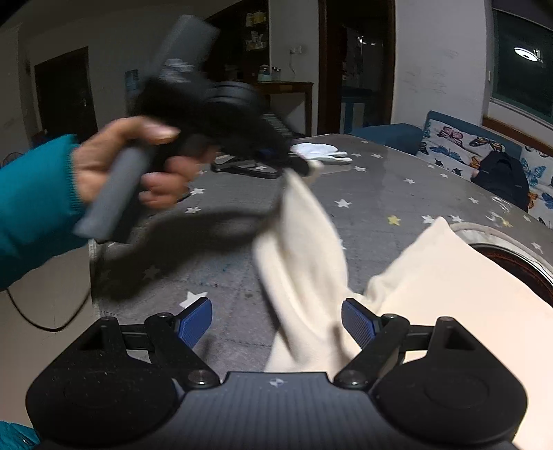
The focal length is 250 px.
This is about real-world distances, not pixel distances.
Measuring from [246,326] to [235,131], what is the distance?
0.494 ft

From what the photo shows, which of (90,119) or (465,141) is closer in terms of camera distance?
(465,141)

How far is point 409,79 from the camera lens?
62.92 inches

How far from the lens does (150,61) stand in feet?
10.510

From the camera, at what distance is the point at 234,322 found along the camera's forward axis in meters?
0.197

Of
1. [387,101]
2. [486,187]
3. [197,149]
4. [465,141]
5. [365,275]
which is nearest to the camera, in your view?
[197,149]

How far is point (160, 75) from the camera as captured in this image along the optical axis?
0.129 meters

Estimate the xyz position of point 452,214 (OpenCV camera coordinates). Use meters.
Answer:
(0.278, -0.038, 0.336)

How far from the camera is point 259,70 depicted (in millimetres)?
2698

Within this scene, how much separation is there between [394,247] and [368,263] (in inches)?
1.89

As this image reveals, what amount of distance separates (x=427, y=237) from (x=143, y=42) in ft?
16.037

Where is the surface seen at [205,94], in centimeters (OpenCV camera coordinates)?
(-4.9, -10.1, 15.5)

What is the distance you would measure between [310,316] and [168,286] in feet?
0.449

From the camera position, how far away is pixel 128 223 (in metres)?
0.161

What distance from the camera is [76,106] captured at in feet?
9.234

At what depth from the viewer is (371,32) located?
270.4 centimetres

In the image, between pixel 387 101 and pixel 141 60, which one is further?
pixel 141 60

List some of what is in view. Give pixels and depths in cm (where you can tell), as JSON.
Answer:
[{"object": "sleeve", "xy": [304, 242]}, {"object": "cream shirt", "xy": [449, 277], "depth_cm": 22.7}]
